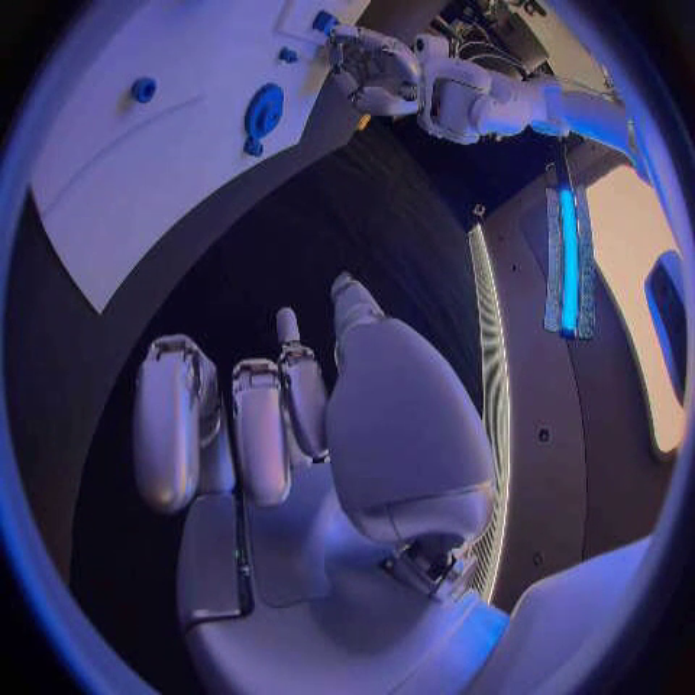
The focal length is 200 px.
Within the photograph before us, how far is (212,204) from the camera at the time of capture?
207 mm

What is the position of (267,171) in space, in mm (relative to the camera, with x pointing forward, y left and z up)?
(291, 141, 263)

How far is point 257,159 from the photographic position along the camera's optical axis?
21.7 centimetres

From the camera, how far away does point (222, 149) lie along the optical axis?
0.146m

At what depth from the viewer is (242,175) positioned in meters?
0.235

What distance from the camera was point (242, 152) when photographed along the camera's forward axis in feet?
0.585

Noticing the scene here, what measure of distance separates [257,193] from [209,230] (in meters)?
0.121

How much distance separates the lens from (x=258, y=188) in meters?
0.296

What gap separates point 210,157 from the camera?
13.7 centimetres

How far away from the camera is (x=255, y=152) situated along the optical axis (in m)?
0.184

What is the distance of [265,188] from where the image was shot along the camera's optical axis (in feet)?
1.045

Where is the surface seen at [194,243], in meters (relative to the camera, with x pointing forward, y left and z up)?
(0.212, 0.208, 0.116)

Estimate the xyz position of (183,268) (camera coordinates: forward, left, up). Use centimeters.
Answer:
(21.2, 22.6, 8.9)
